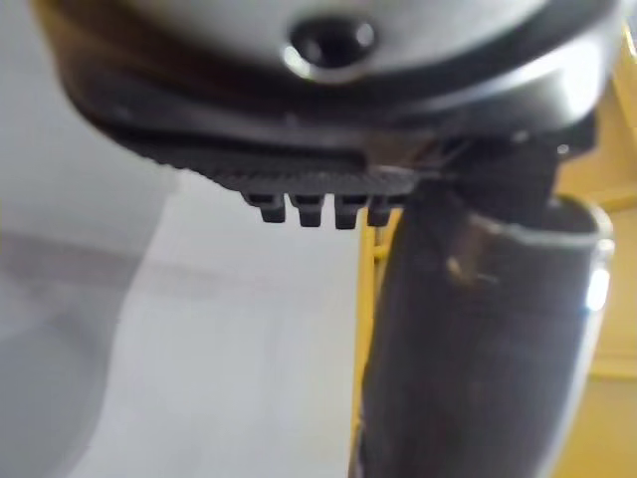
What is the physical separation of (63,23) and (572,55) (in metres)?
0.092

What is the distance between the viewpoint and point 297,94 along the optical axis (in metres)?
0.056

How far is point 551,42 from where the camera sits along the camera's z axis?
52mm

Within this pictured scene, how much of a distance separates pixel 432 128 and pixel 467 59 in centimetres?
1.3

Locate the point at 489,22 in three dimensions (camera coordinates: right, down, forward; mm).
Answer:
(28, -41, 52)

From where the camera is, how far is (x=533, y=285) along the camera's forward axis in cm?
5.0

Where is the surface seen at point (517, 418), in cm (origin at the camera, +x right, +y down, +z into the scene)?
(3.4, 3.0, 5.4)

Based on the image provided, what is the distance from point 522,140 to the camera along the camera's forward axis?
0.187ft

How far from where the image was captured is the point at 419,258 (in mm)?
58

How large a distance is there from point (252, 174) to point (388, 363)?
0.052 meters

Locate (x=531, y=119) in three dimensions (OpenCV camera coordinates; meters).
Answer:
(0.039, -0.026, 0.057)

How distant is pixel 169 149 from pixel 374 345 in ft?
0.202

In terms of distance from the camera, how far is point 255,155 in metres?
0.063

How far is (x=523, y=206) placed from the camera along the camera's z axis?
0.052 metres

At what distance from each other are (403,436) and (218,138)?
0.072m

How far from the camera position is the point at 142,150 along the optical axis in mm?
62

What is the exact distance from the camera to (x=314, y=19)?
5.2 cm
